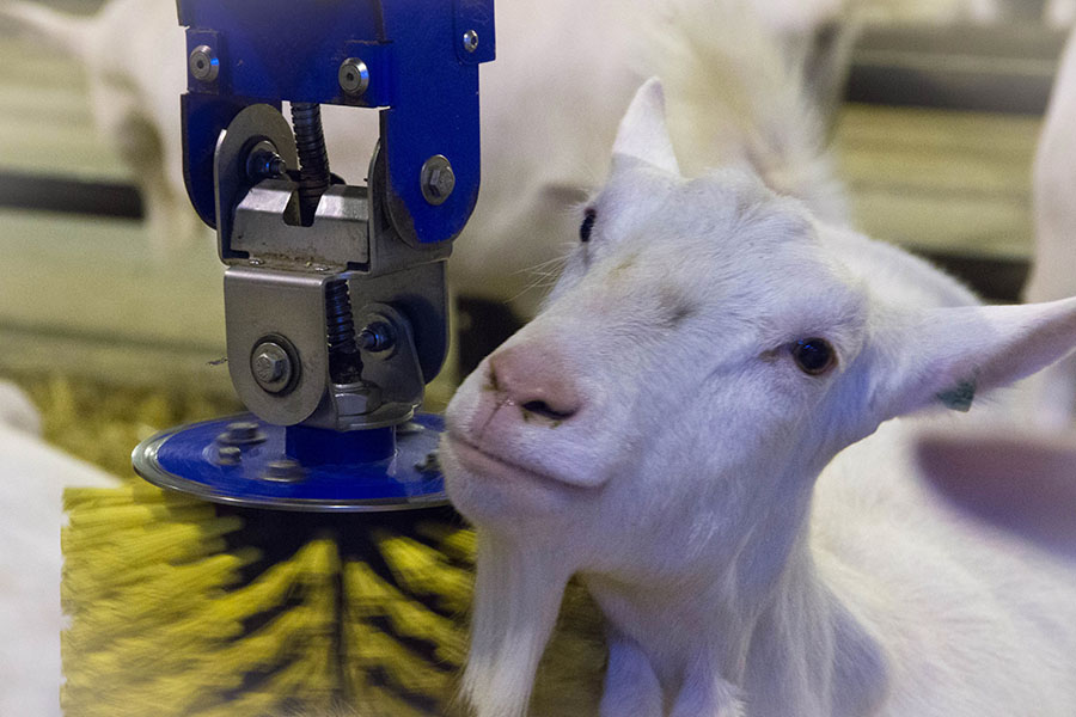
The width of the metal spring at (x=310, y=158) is 17 millimeters.
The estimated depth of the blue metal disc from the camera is 1182 millimeters.
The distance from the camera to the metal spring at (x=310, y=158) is 1166 millimeters.
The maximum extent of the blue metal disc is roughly 183 millimeters.
